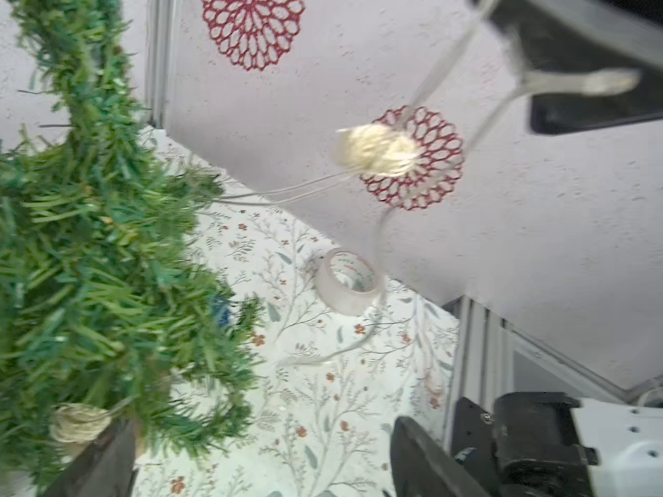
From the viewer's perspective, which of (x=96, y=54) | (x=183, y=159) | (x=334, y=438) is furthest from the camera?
(x=183, y=159)

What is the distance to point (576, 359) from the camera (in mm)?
705

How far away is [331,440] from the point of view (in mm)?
425

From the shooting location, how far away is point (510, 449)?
1.222 feet

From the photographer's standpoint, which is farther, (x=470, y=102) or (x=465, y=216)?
(x=465, y=216)

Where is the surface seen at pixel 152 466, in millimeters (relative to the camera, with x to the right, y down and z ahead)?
(-175, 200, 327)

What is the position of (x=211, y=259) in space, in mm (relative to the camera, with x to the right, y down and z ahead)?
(-187, 16, 520)

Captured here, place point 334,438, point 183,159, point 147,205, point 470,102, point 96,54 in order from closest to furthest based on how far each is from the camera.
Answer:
1. point 96,54
2. point 147,205
3. point 334,438
4. point 470,102
5. point 183,159

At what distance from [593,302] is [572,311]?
0.105 feet

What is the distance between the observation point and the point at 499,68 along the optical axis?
1.724ft

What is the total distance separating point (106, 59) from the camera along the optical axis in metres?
0.132

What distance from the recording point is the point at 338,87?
0.610 metres

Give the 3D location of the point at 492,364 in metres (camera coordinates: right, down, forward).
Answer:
(0.244, 0.170, 0.614)

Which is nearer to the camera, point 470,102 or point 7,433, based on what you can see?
point 7,433

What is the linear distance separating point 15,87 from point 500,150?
2.371ft

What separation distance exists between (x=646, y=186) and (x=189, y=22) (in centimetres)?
77.2

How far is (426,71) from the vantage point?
1.822ft

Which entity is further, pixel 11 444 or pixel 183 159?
pixel 183 159

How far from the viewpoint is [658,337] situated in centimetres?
63.7

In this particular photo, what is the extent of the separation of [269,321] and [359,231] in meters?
0.301

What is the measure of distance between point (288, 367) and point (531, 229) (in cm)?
43.9

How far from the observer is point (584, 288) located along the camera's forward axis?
64.1cm

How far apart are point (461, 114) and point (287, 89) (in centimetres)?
30.0
